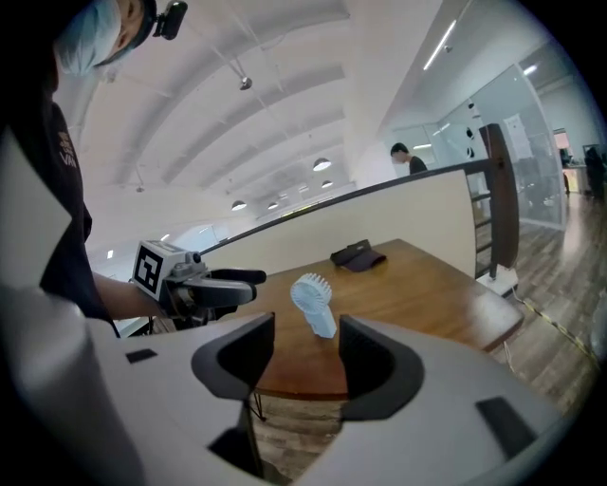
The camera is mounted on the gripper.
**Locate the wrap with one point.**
Can't see any wrap

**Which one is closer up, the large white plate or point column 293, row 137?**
Large white plate not visible

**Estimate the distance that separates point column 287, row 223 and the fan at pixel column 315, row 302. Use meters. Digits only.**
0.54

